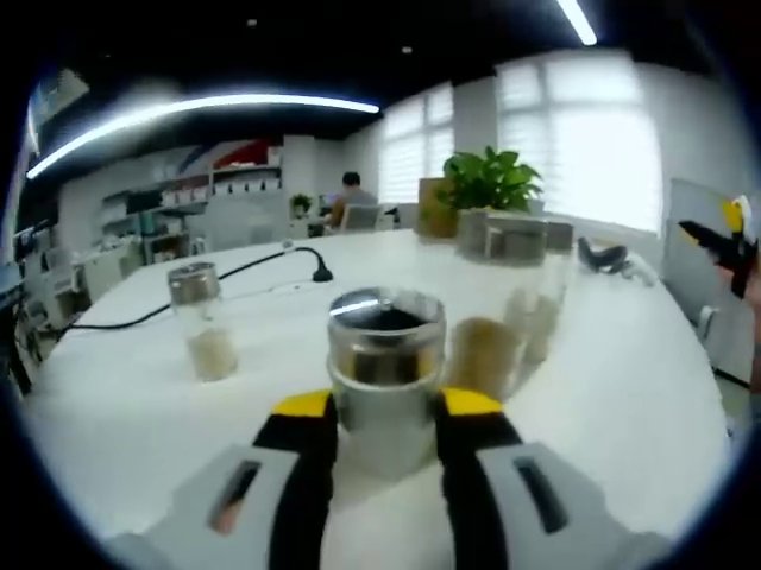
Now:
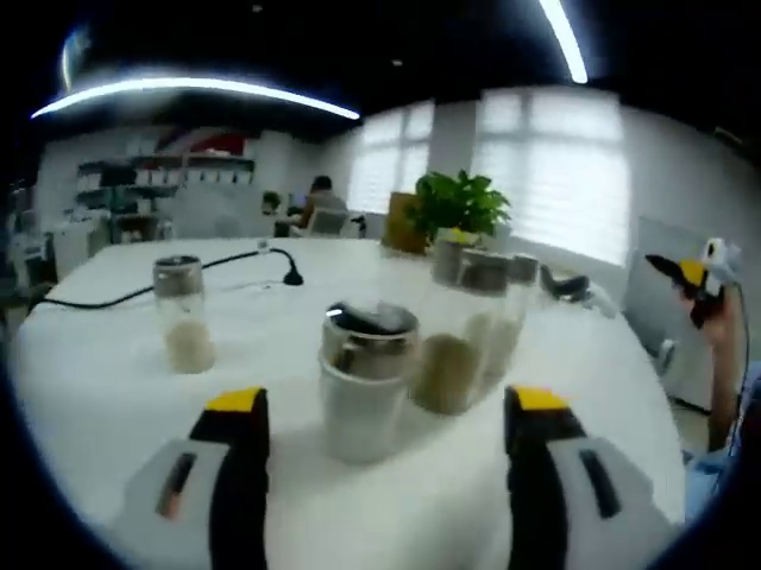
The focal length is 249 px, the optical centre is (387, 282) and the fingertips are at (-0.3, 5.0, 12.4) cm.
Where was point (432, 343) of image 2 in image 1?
[463, 329]
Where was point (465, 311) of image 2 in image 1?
[497, 289]
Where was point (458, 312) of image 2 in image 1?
[489, 291]
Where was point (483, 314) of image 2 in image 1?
[518, 289]
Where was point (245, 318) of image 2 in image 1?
[273, 320]
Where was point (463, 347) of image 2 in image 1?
[497, 330]
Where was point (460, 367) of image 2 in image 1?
[496, 353]
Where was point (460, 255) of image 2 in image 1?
[486, 222]
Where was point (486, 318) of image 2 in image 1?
[522, 295]
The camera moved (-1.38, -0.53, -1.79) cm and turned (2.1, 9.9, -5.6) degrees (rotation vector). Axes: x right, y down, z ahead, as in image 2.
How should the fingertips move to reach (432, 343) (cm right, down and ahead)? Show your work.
Match in image 1: (463, 329)
Lens distortion: small
Corrected for the turn = (463, 329) rotated by (-2.1, -9.9, 5.6) degrees = (413, 342)
Shift in x = 413 - 432 = -19 px
Pixels from centre = 413 - 387 = 26 px
Depth = (focal length * move right - pixels from centre * move ahead) / shift = (249 * (-1.38) - 26 * (-1.79)) / (-19) = (-343.62 - (-46.54)) / (-19) = -297.08 / (-19) = 15.6 cm
Right of the camera ~ 2.9 cm
Down from the camera ~ 4.0 cm
Offset = (right, down, depth) - fingertips = (2.9, 4.0, 15.6) - (-0.3, 5.0, 12.4) = (3.2, -1.0, 3.2) cm
Is that point where the fingertips would close? no
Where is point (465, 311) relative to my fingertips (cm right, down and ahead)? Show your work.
Match in image 1: (497, 289)
Lens distortion: too large to triangulate
Estimated depth ~ 14.5 cm
Right of the camera ~ 4.8 cm
Down from the camera ~ 1.8 cm
Offset = (right, down, depth) - fingertips = (4.8, 1.8, 14.5) - (-0.3, 5.0, 12.4) = (5.1, -3.2, 2.1) cm
Is that point where the fingertips would close? no
